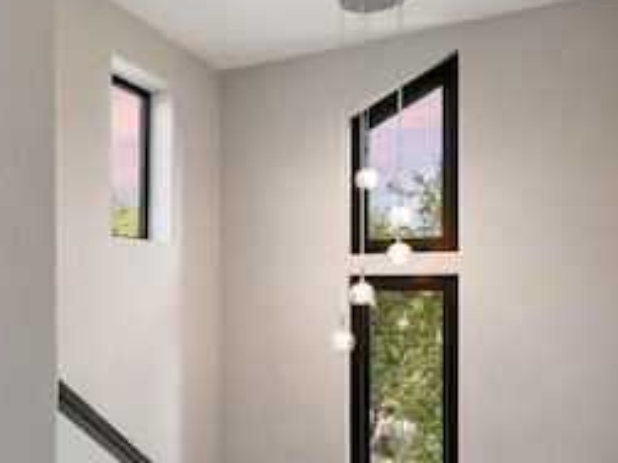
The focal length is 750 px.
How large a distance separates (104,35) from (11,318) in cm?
246

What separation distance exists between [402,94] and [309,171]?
0.56 metres

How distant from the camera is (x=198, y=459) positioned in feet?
12.2

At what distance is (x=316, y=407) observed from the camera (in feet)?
12.3

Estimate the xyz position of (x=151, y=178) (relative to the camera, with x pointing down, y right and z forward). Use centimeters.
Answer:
(-26, -78, 360)

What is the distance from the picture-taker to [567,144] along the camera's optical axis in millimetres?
3405

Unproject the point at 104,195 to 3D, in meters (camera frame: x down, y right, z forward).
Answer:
(-0.14, -0.83, 2.95)

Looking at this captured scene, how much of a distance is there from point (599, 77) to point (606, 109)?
0.44 feet

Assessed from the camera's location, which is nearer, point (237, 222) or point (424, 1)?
point (424, 1)

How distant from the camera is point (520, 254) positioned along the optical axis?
11.3 ft

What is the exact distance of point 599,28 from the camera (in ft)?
11.1

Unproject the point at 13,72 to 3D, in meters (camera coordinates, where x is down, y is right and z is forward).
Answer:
(-0.17, -0.33, 0.79)

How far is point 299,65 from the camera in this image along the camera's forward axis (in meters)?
3.92

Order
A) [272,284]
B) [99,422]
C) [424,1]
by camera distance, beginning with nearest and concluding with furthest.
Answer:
[99,422], [424,1], [272,284]

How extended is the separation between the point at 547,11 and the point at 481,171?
2.28 ft

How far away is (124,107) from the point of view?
3.44 metres

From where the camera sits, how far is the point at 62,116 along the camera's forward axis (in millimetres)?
2726

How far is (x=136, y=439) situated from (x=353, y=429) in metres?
1.14

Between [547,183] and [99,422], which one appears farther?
[547,183]

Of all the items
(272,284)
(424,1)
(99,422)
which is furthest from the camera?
(272,284)

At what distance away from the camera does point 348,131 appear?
3.81 m

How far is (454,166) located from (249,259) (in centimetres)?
109
